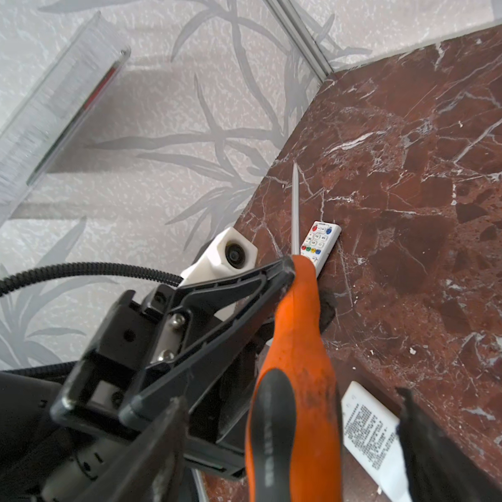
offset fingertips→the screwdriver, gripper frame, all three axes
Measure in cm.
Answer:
Right by 0.3 centimeters, then up by 1.3 centimeters, then back by 0.9 centimeters.
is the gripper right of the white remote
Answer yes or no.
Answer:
No.
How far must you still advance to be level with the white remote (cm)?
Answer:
31.5 centimeters.
